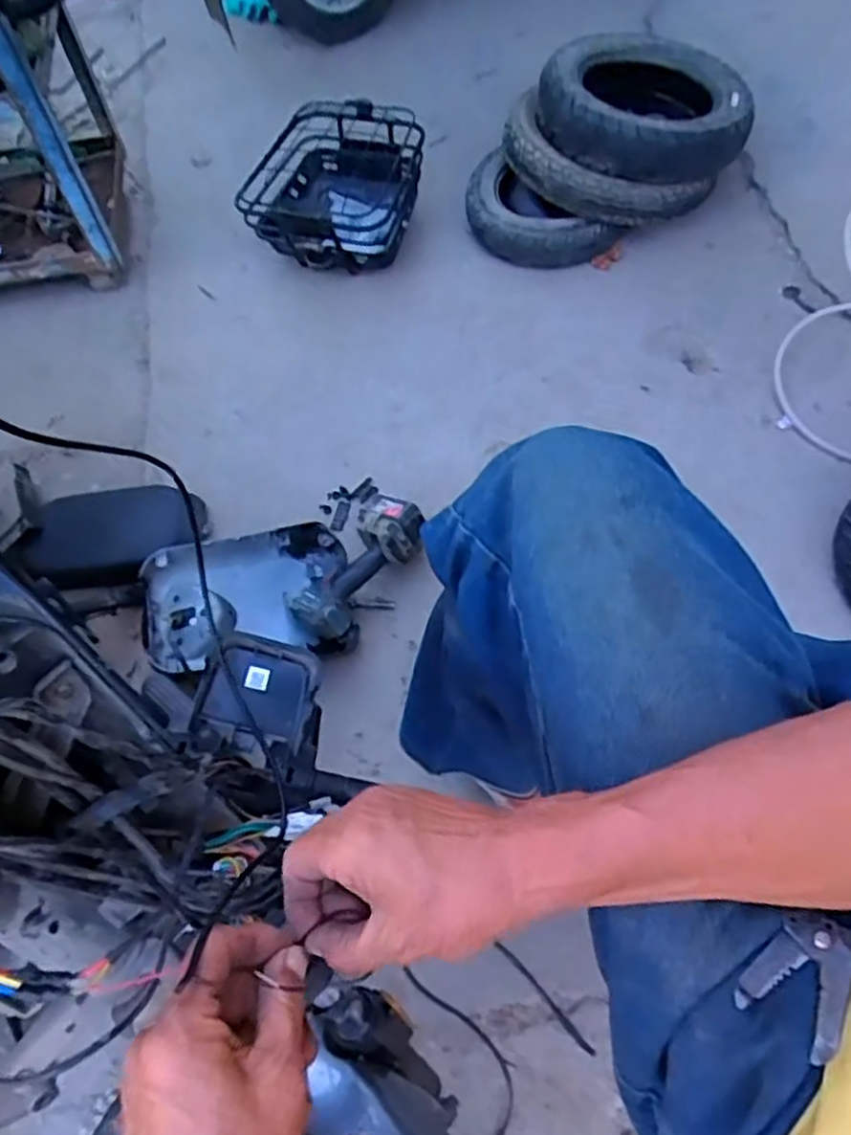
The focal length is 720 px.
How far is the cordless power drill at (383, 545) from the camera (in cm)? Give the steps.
Edges: (404, 500), (312, 650)
Actual span ≈ 26.9 cm
Apparent span = √((404 − 312)² + (650 − 500)²) = 176 px
Depth = focal length × actual span / apparent span = 720 × 26.9 / 176 = 110.0 cm
